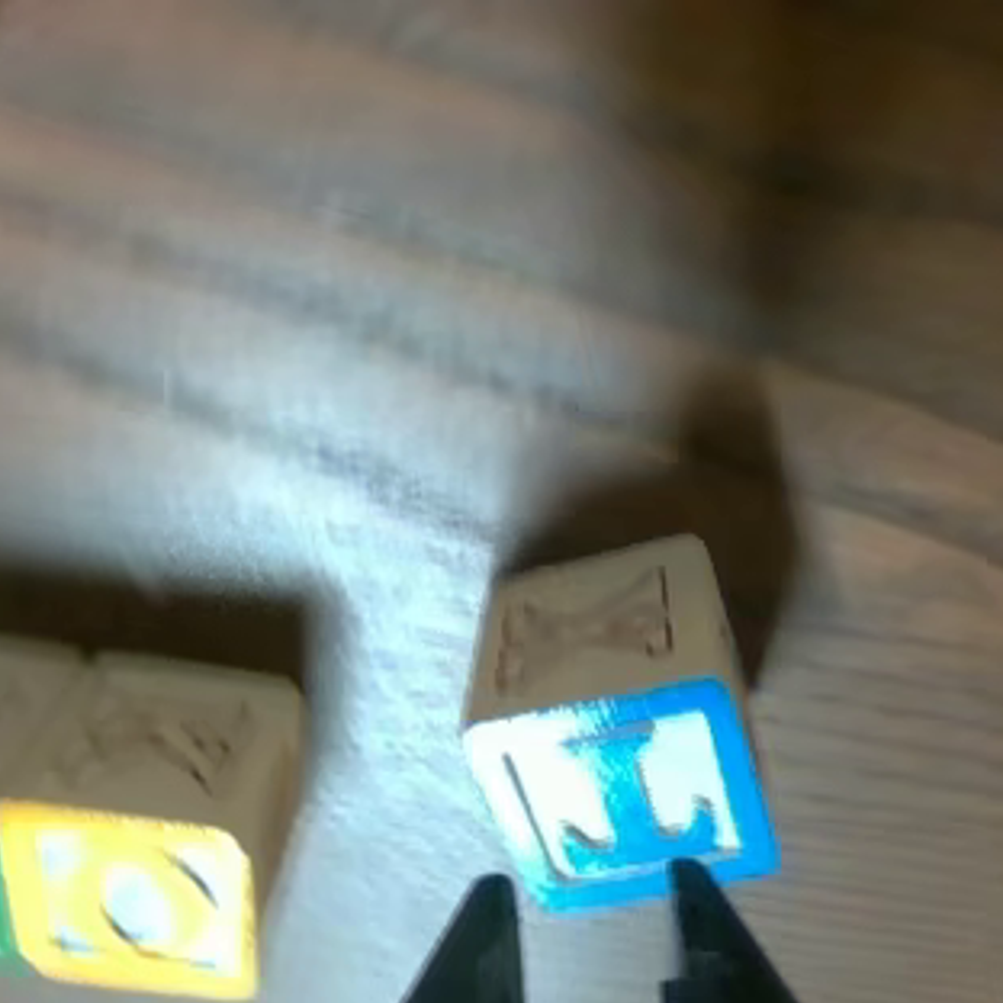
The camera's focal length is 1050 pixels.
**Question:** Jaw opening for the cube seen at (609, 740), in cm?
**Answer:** About 3.1cm.

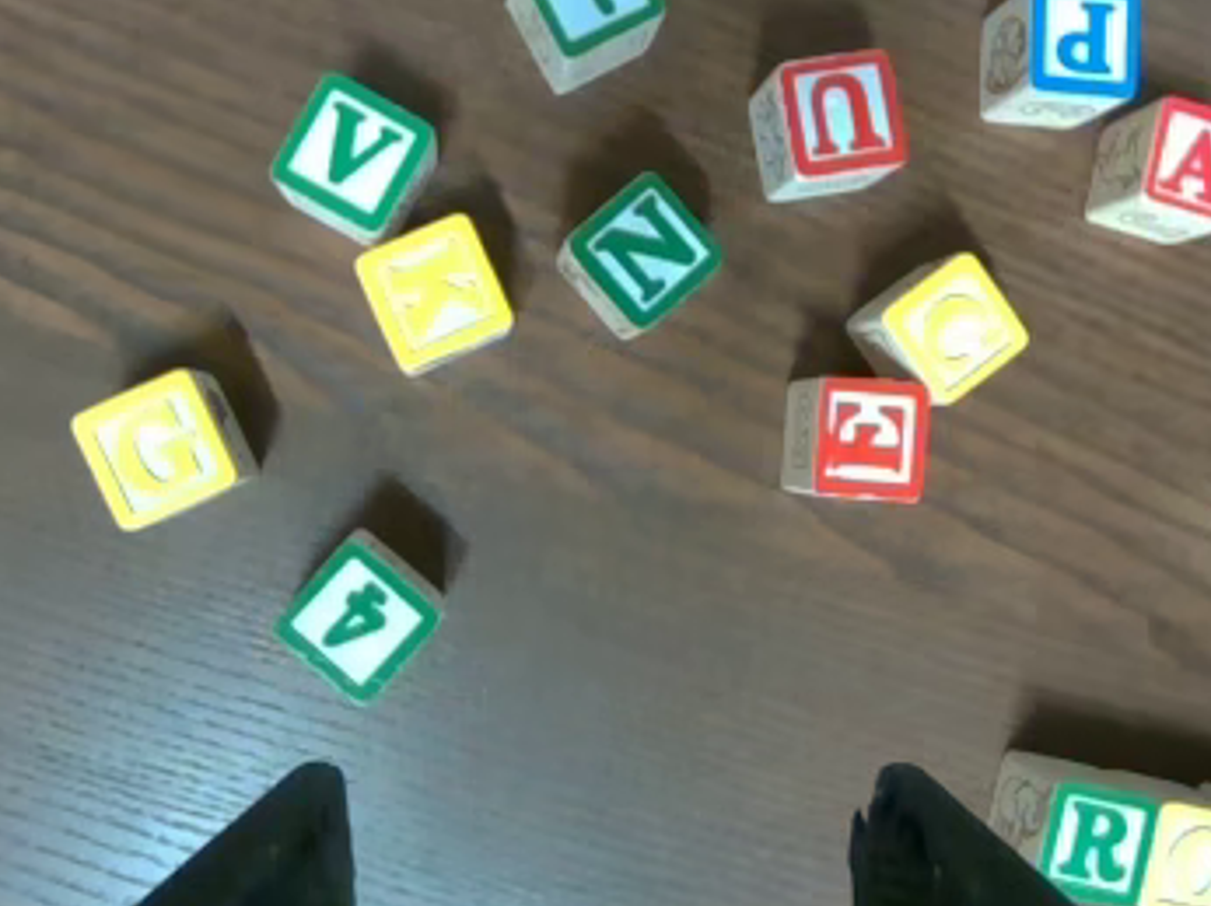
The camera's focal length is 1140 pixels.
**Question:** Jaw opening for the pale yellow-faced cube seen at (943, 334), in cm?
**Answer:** About 3.6cm.

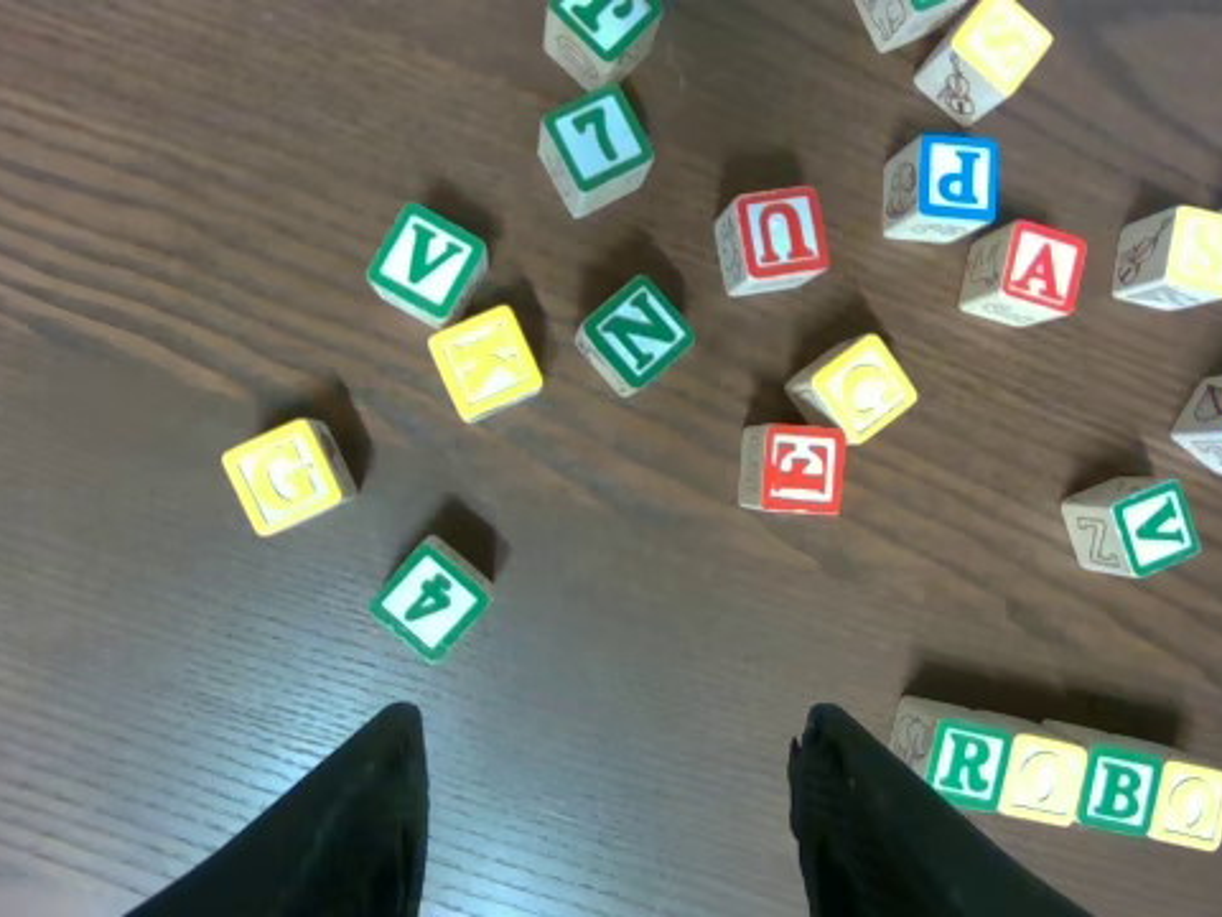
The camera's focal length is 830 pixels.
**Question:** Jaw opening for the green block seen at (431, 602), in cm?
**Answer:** About 2.9cm.

